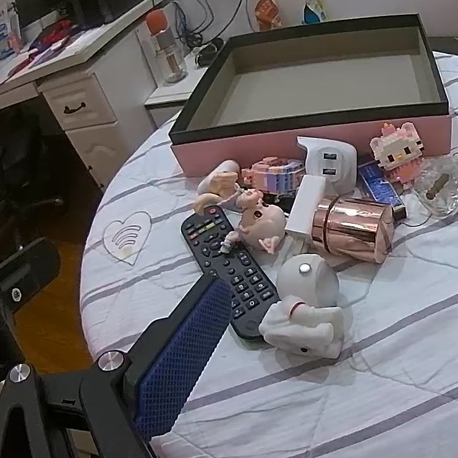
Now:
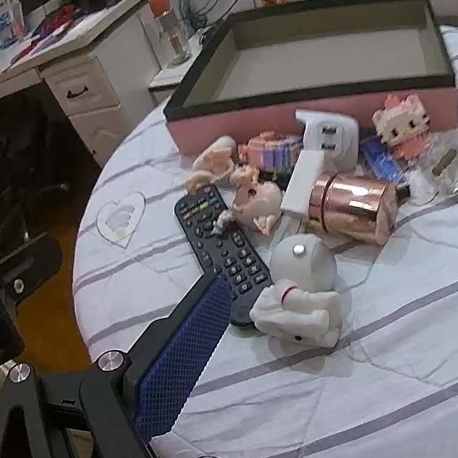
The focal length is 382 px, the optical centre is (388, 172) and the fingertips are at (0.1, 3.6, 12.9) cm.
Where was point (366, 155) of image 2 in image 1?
[363, 179]
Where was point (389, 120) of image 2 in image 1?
[385, 147]
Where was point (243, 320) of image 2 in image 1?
[251, 333]
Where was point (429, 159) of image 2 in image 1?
[423, 183]
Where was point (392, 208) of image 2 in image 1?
[389, 229]
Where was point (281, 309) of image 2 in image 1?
[289, 323]
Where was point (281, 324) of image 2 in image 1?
[288, 337]
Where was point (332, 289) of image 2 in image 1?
[335, 305]
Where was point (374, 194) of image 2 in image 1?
[373, 216]
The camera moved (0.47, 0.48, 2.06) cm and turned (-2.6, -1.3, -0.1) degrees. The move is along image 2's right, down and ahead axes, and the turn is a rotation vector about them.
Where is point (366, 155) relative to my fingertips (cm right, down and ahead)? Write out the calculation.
Match in image 1: (363, 179)
Lens distortion: small
Without the rotation = (363, 179) rotated by (2.6, 1.3, 0.1) degrees = (372, 162)
Disparity in y = 162 - 155 = 7 px, too small to triangulate
Depth by eye ≈ 31.9 cm
Right of the camera = (x - centre x) · depth / focal length = (366 - 388) · 31.9 / 382 = -1.8 cm
Down from the camera = (y - centre y) · depth / focal length = (155 - 172) · 31.9 / 382 = -1.4 cm
Offset = (right, down, depth) - fingertips = (-1.8, -1.4, 31.9) - (0.1, 3.6, 12.9) = (-1.9, -5.0, 19.0) cm
Between the fingers? no
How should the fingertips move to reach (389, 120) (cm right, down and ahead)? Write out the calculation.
Match in image 1: (385, 147)
Lens distortion: too large to triangulate
Depth by eye ≈ 30.8 cm
Right of the camera = (x - centre x) · depth / focal length = (389 - 388) · 30.8 / 382 = 0.1 cm
Down from the camera = (y - centre y) · depth / focal length = (120 - 172) · 30.8 / 382 = -4.2 cm
Offset = (right, down, depth) - fingertips = (0.1, -4.2, 30.8) - (0.1, 3.6, 12.9) = (0.0, -7.8, 17.9) cm
Between the fingers? no
